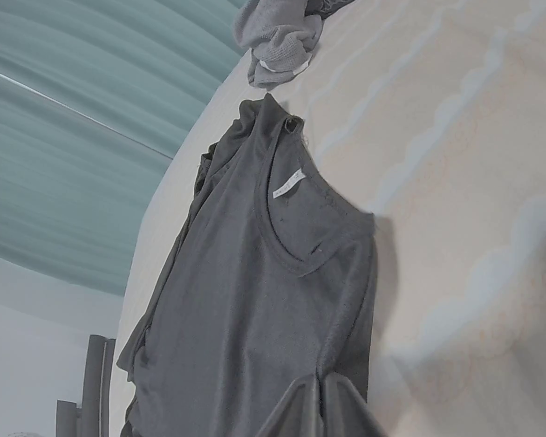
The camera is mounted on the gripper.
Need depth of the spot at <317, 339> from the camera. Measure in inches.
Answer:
4.5
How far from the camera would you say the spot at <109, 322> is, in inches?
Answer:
81.4
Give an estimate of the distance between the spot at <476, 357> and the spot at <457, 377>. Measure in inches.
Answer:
0.4
